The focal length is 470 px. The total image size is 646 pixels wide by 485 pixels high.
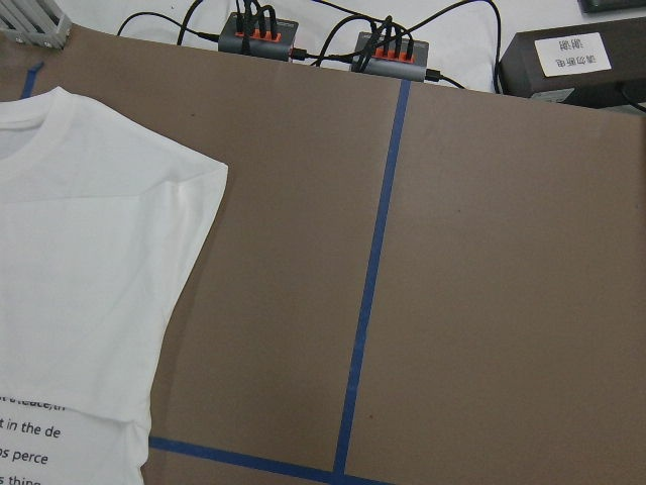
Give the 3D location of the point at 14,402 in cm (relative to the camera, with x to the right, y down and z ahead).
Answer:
(-28.3, 14.8, 42.5)

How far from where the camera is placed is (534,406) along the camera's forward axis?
0.42 meters

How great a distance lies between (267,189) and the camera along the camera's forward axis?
0.48 metres

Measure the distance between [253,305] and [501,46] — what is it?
47.5cm

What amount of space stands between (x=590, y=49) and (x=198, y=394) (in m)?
0.58

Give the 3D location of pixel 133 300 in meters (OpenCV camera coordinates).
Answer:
(-0.183, 0.057, 0.450)

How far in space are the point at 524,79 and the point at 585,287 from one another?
0.26m

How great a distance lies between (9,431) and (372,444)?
0.33m

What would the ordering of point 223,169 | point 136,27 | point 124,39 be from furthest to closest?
point 136,27 → point 124,39 → point 223,169

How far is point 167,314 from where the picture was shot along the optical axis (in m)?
0.44

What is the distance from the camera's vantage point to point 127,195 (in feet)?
1.56

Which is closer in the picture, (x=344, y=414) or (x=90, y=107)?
(x=344, y=414)

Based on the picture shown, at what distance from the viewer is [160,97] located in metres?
0.50

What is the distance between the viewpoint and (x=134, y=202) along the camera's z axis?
474 mm

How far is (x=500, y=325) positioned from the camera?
44.1 cm

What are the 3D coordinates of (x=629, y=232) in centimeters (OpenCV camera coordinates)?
(30.2, -0.8, 46.1)

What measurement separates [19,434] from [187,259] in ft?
0.70

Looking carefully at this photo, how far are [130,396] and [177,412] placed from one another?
44mm

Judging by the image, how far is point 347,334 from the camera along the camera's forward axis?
44.1 centimetres

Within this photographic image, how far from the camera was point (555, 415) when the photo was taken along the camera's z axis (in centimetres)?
42.2

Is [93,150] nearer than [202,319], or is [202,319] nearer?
[202,319]

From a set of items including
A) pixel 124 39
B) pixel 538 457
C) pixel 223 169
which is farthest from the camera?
pixel 124 39

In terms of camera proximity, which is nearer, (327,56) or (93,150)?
(93,150)
